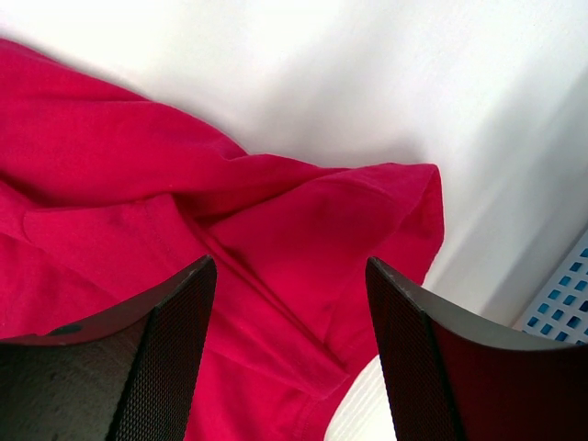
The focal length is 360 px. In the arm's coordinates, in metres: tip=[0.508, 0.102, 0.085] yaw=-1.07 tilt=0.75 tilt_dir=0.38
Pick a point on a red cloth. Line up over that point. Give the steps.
Red cloth: pixel (121, 188)
Spot straight below the gripper: (279, 242)
Gap right in the image ≈ -0.085 m
Gap up in the image ≈ 0.028 m
Image right, in the arm's axes = (cos(yaw), sin(yaw)) = (cos(-1.07), sin(-1.07)) = (0.480, -0.877)
Image up, in the arm's axes = (-sin(yaw), cos(yaw)) = (0.877, 0.480)
Move = gap right × image right + gap up × image up = -0.085 × (0.480, -0.877) + 0.028 × (0.877, 0.480) = (-0.016, 0.088) m
Target = tip + move = (0.508, 0.102) + (-0.016, 0.088) = (0.492, 0.190) m
Distance to move = √((-0.016)² + 0.088²) = 0.089 m
Lined up before the move (within 0.02 m)? 0.089 ≥ 0.02, so no
